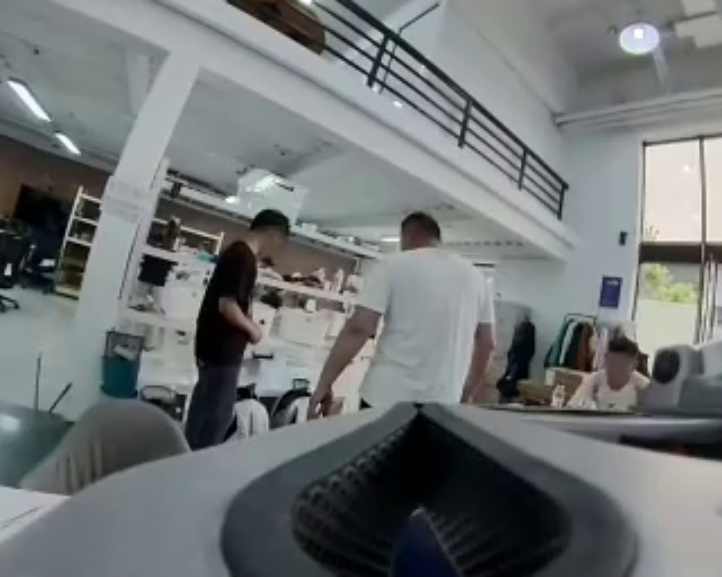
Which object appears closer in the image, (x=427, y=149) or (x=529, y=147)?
(x=427, y=149)

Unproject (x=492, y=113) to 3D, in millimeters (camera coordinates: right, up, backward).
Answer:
(1757, 2383, -4007)

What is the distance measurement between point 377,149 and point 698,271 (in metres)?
4.584

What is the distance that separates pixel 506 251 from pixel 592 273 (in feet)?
4.847

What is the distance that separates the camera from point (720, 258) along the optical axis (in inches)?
120.06

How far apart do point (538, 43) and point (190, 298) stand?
5.751 metres

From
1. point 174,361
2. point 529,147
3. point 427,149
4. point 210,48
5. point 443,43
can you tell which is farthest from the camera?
point 529,147

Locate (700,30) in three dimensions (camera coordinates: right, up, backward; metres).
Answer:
(4.132, 3.146, -2.185)

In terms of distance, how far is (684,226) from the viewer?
3.514 metres

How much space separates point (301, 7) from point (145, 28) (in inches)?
53.74

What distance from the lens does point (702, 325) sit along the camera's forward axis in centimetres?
312.0

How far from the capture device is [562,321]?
463.5 centimetres

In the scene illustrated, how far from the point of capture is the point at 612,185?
4.347m

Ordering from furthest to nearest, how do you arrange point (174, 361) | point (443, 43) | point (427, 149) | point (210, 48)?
point (443, 43), point (427, 149), point (174, 361), point (210, 48)

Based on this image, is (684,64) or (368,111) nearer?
(368,111)

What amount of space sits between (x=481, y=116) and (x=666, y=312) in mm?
3791

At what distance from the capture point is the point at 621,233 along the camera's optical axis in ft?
13.629

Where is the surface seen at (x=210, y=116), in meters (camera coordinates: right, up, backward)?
(-1.686, 1.811, -3.347)

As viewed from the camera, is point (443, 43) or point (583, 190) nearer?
point (443, 43)

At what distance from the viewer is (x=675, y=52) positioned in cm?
307.9

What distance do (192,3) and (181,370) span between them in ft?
8.364

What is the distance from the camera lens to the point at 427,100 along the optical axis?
10.885 ft

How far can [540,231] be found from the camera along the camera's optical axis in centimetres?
418.1
